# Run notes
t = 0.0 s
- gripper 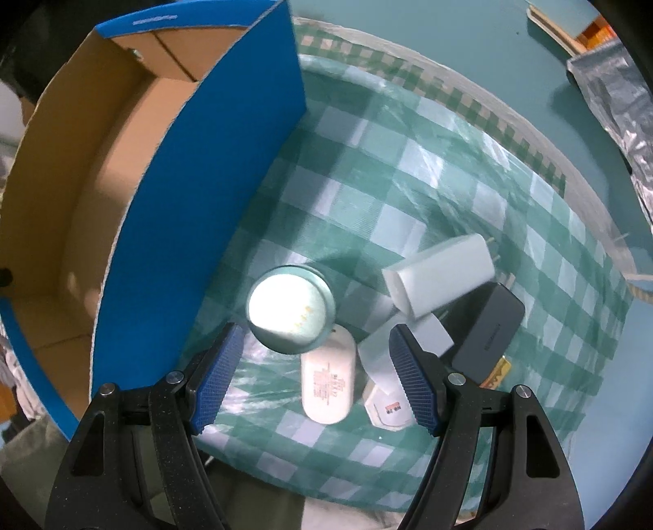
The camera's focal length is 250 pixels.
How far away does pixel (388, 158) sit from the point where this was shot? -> It's about 0.169 meters away.
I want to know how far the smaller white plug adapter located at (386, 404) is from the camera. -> 0.151 meters, roughly.
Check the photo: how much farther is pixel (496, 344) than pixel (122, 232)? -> I'd say 0.062 meters.
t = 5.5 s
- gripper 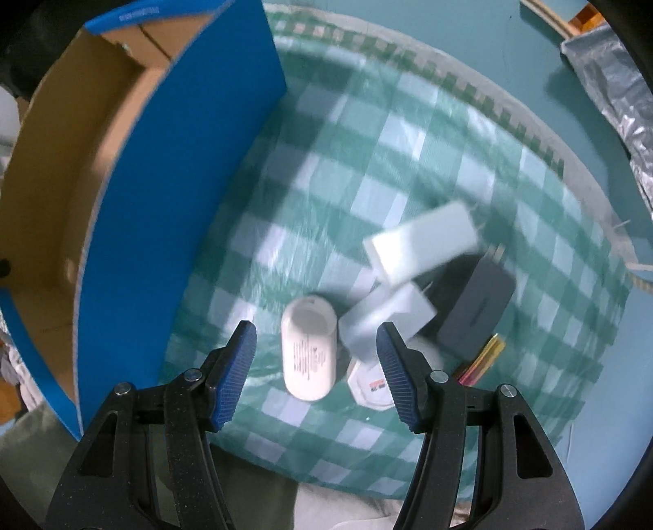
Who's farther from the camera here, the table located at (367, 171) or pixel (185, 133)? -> It would be the table located at (367, 171).
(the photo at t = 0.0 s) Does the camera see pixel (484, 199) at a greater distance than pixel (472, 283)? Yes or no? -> Yes
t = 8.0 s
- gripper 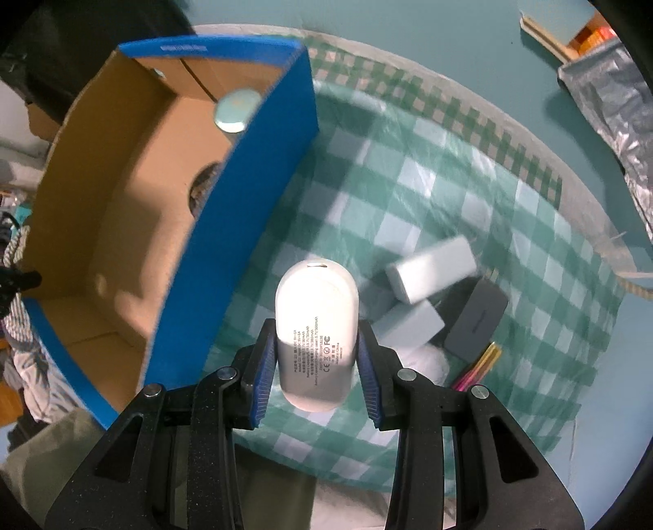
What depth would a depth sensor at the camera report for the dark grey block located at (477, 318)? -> Maybe 0.167 meters.
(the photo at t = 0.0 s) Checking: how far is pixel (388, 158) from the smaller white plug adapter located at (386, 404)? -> 0.176 meters or so.
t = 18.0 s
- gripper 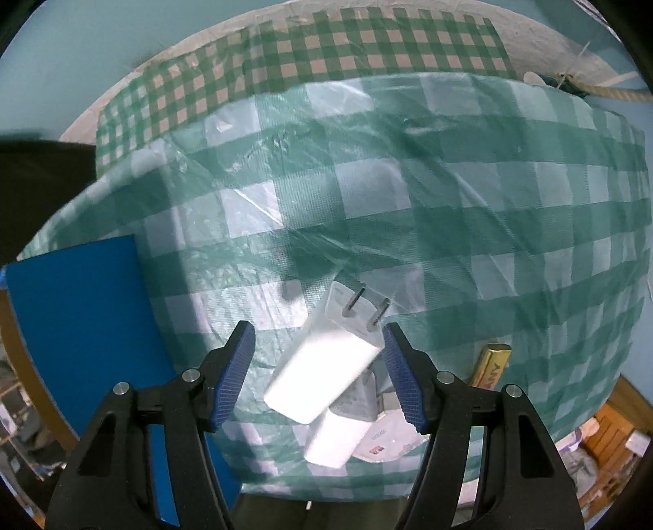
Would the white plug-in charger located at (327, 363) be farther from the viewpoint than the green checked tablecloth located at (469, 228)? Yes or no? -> No
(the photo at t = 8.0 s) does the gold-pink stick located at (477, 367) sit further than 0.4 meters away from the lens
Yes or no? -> No
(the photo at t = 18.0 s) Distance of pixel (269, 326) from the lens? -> 0.149 meters.
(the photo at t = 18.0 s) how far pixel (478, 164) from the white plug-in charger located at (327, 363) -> It comes to 0.129 meters.
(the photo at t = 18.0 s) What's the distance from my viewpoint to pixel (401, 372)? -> About 0.086 meters from the camera.
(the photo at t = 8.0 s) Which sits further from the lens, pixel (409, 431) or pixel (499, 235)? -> Pixel (499, 235) is further.
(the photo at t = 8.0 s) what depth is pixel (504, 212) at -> Depth: 0.198 meters.
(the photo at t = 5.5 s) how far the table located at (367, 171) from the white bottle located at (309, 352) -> Roughly 0.128 meters in a straight line.
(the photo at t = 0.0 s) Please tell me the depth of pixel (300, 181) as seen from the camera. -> Around 0.173 meters.
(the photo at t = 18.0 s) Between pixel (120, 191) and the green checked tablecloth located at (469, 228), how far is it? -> Approximately 0.238 meters.
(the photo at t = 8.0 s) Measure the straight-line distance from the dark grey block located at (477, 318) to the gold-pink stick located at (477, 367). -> About 0.067 meters, straight-line.
